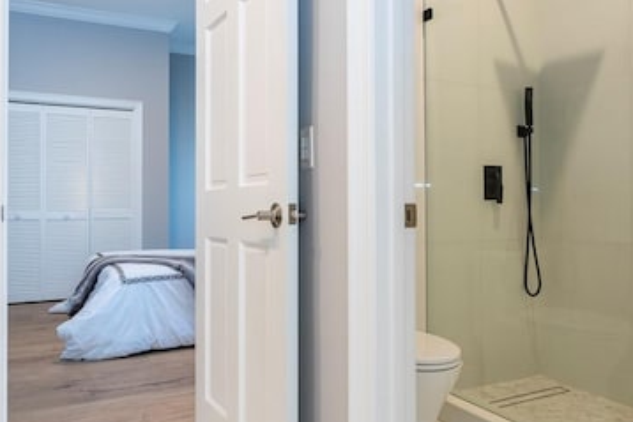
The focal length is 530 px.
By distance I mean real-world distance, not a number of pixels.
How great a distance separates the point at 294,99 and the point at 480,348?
5.47ft

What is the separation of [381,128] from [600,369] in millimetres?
1727

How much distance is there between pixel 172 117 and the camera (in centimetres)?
603

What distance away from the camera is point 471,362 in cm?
248

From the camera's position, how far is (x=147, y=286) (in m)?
3.34

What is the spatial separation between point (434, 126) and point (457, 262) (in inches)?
25.0

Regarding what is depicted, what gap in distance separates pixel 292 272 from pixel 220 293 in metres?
0.50

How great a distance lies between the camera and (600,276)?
2409mm

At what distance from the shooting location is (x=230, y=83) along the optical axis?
1715 mm

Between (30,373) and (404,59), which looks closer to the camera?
(404,59)

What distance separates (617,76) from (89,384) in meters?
2.87

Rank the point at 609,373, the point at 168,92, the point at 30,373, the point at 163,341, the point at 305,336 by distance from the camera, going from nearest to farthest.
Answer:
the point at 305,336
the point at 609,373
the point at 30,373
the point at 163,341
the point at 168,92

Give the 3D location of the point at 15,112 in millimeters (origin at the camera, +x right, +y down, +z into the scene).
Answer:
(-2841, -932, 4672)

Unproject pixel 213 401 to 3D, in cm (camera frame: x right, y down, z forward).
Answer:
(-37, 68, 185)

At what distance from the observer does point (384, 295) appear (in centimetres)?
126

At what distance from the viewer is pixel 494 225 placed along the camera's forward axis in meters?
2.59

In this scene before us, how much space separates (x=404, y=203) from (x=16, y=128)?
15.2ft

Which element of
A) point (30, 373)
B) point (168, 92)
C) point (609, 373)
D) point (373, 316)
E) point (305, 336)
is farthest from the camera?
point (168, 92)

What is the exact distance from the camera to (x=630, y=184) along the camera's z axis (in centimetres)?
229

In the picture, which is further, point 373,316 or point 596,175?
point 596,175

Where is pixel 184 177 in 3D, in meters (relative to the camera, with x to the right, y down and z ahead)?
(-1.57, -0.40, 6.07)

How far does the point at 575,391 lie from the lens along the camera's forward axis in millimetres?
2416
